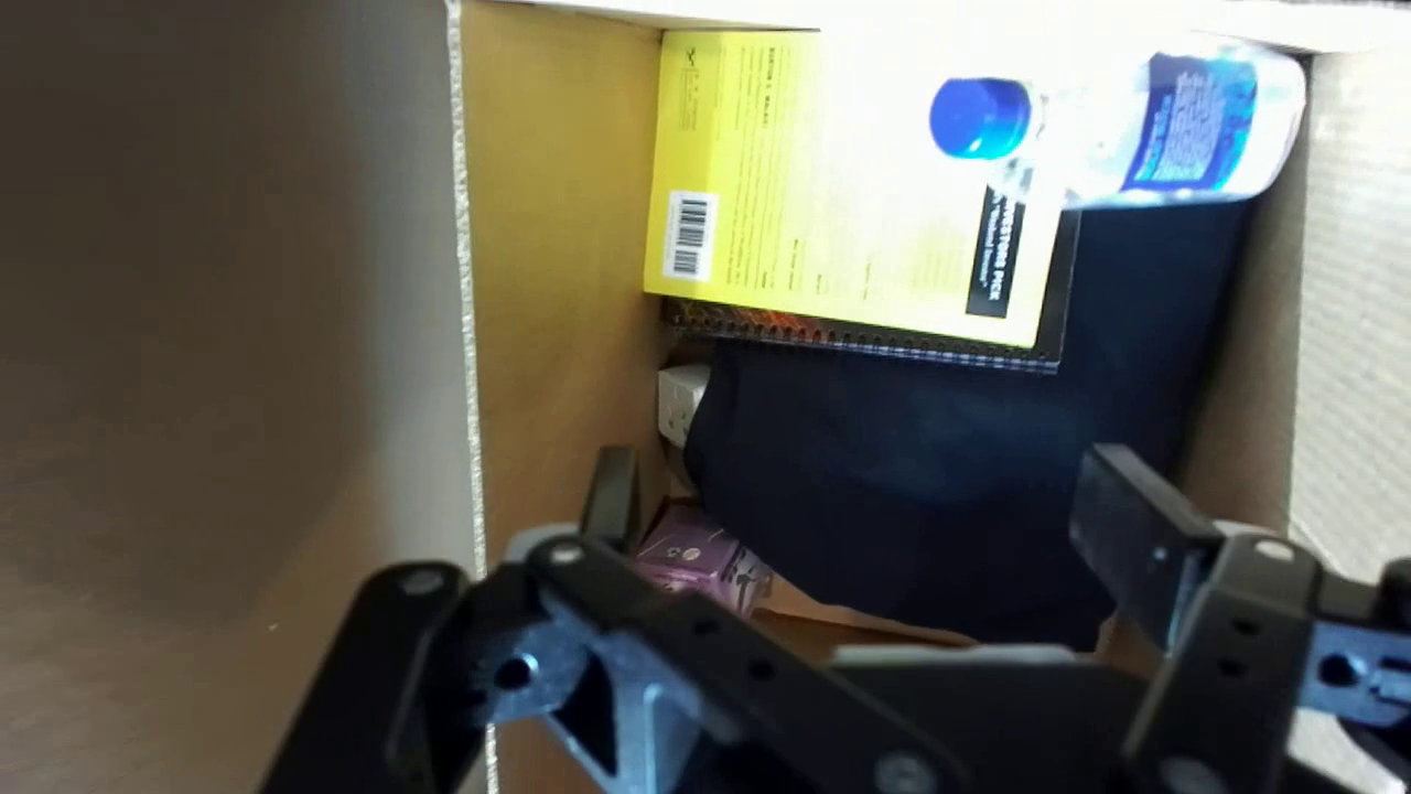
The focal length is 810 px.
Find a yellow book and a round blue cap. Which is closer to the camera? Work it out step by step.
Yellow book: pixel (820, 218), depth: about 41.5 cm
Round blue cap: pixel (982, 108), depth: about 27.8 cm
Comparison: 27.8 < 41.5
Closer to the camera: round blue cap
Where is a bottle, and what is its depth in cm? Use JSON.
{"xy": [1173, 133], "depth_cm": 30.0}
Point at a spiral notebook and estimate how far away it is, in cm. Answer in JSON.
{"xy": [702, 318], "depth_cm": 47.5}
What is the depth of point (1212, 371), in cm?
42.2
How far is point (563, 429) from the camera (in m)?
0.375
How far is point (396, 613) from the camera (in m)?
0.101
